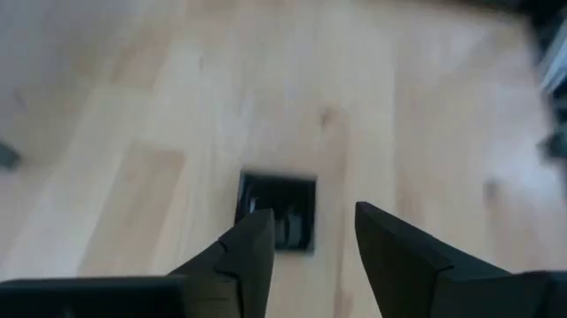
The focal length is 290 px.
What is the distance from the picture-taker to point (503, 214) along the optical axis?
0.253m

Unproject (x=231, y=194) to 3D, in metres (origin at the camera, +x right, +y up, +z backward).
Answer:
(-0.042, -0.028, -0.230)

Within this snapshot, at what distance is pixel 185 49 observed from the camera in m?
0.278

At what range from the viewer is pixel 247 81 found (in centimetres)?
27.2

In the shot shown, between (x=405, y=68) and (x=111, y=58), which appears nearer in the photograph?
(x=111, y=58)

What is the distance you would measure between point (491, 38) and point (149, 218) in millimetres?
416

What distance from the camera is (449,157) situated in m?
0.269

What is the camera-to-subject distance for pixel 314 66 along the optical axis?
289 mm

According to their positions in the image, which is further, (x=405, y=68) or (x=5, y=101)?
(x=405, y=68)

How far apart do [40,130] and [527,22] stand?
54.2 cm

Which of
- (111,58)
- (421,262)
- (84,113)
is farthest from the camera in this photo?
(111,58)

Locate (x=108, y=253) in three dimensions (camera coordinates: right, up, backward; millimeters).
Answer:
(-124, -68, -202)

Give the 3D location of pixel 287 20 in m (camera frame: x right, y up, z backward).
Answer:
(0.004, 0.148, -0.309)

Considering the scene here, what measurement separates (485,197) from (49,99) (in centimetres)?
39.1

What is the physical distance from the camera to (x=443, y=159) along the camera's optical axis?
26.7cm

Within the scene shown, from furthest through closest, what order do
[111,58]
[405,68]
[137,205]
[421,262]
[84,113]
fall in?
[405,68]
[111,58]
[84,113]
[137,205]
[421,262]

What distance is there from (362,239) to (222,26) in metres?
0.272

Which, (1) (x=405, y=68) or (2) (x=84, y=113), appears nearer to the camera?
(2) (x=84, y=113)

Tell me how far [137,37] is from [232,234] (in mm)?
271

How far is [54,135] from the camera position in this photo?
22.9 centimetres

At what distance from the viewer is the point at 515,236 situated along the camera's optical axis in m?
0.246

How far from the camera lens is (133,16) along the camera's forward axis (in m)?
0.284

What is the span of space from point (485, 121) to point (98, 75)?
0.375 meters
